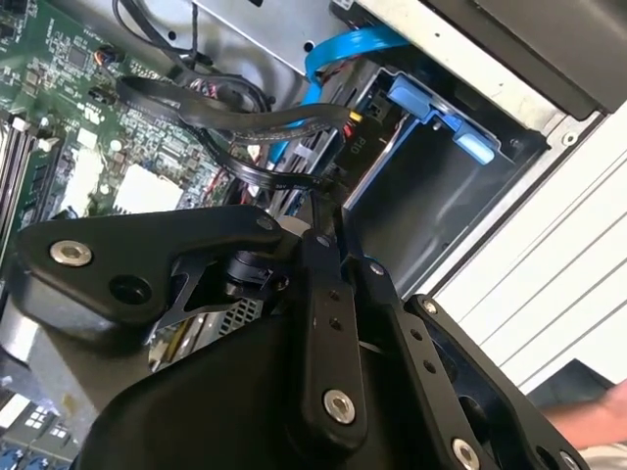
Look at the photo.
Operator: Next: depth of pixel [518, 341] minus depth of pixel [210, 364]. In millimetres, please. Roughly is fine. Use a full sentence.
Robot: Along the viewing axis, pixel [518, 341] lies beyond pixel [210, 364] by 321 mm.
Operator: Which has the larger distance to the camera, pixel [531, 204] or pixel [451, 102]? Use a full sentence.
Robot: Looking at pixel [531, 204] and pixel [451, 102], the one further back is pixel [531, 204].
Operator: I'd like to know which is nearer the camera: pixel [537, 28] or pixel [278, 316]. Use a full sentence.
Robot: Of pixel [537, 28] and pixel [278, 316], the shallower in depth is pixel [278, 316].
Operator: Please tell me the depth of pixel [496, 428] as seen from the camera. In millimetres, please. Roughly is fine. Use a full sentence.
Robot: Measured from the camera, pixel [496, 428] is 89 mm away.
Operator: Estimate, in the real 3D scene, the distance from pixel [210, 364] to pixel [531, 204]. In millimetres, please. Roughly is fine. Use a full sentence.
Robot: Between pixel [210, 364] and pixel [531, 204], the distance is 327 mm.
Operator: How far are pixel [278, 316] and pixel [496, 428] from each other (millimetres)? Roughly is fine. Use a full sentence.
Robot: The 3D distance between pixel [278, 316] and pixel [496, 428] comes to 57 mm.
